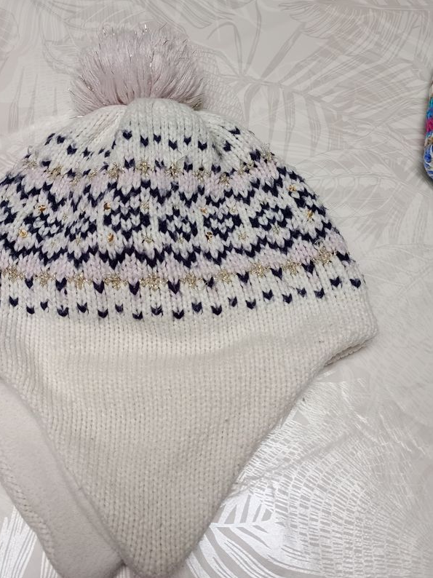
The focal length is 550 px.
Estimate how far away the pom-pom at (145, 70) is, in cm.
34.5
